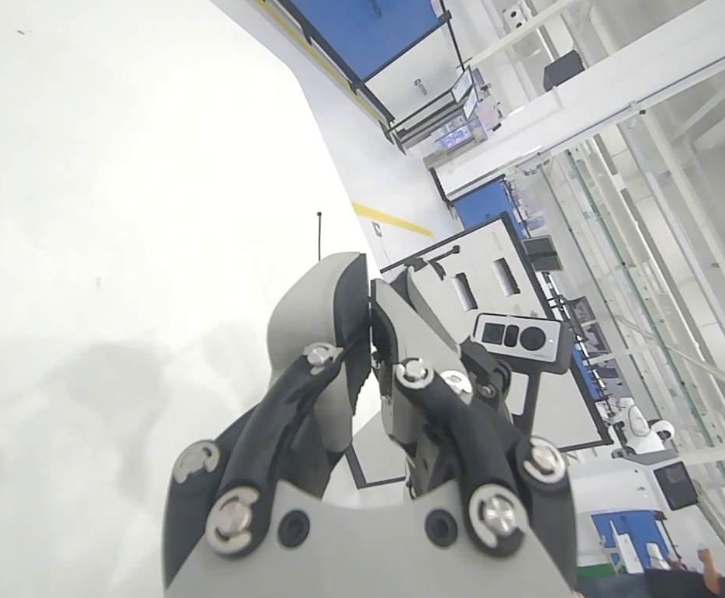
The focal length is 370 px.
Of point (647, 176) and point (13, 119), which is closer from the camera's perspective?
point (13, 119)

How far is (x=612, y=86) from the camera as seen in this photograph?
254.2 centimetres

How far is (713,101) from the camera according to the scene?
9.129 ft

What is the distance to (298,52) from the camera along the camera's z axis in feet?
7.133

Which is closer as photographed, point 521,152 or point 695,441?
point 521,152

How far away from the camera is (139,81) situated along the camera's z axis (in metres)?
0.292

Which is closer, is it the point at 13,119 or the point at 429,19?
the point at 13,119

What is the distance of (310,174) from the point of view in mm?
504

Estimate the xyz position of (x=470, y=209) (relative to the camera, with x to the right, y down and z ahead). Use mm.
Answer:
(1202, -1001, 3875)

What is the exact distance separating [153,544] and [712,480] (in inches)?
216.02

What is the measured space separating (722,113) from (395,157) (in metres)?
2.805

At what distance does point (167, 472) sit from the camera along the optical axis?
7.99 inches

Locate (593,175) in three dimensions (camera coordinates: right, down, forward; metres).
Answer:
(2.607, -1.394, 3.875)

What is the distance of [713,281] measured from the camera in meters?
3.374

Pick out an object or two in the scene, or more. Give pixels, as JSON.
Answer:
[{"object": "thin black strand", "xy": [319, 232]}]

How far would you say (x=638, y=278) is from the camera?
3998mm

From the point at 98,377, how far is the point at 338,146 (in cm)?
223.8

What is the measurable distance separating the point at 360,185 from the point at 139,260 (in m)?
2.172
